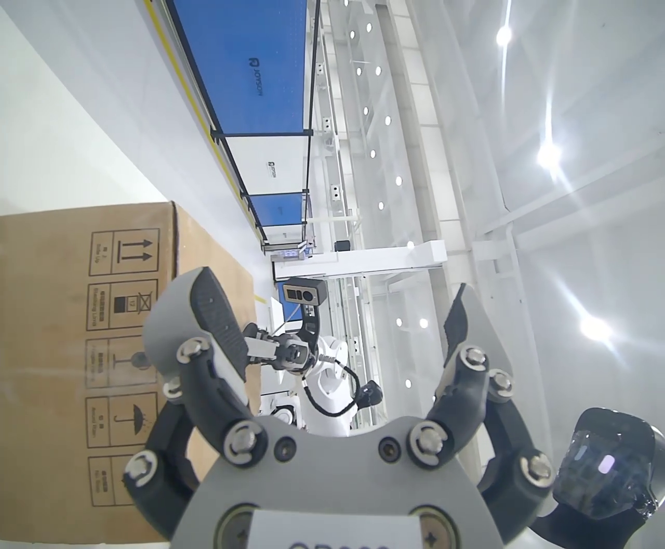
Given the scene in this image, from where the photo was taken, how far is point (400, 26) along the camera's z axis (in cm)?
802.2

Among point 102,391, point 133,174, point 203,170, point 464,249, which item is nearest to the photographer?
point 102,391

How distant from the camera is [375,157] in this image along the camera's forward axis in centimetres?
957.0

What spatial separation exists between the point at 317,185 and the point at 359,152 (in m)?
2.287

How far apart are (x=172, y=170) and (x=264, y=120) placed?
4.318 ft

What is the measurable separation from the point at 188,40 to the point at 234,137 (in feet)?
3.698

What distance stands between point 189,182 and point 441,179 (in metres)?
7.767

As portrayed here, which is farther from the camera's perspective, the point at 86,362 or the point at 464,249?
the point at 464,249

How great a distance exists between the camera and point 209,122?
2664 millimetres

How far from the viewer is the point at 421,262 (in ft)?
26.746

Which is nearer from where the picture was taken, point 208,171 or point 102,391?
point 102,391

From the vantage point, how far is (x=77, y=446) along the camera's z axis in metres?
0.145

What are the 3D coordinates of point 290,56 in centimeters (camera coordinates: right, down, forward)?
(-41.9, -186.6, 203.9)

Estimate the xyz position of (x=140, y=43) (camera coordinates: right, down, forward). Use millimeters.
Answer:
(-1242, -1437, 1395)

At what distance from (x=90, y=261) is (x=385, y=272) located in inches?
328.30

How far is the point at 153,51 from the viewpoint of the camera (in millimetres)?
1546

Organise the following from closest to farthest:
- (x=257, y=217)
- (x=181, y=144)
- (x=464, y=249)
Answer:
1. (x=181, y=144)
2. (x=257, y=217)
3. (x=464, y=249)

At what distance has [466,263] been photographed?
26.601ft

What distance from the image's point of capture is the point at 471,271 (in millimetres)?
8119

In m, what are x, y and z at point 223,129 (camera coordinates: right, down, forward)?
(-1.323, -1.652, 2.752)

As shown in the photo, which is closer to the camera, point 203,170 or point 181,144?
point 181,144

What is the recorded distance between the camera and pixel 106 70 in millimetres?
1127

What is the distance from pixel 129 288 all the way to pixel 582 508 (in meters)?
0.733
